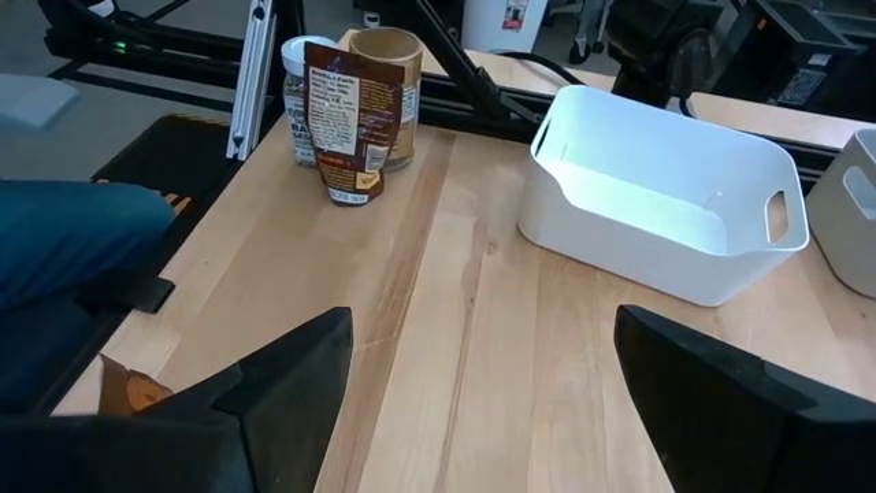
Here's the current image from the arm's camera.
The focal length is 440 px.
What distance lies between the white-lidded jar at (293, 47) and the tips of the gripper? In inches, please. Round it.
12in
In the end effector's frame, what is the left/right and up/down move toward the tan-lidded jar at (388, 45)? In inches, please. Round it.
2in to the left, 3in up
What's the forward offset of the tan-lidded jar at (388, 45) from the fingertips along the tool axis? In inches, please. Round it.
12in
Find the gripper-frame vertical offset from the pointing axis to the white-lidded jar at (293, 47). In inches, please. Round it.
3in up
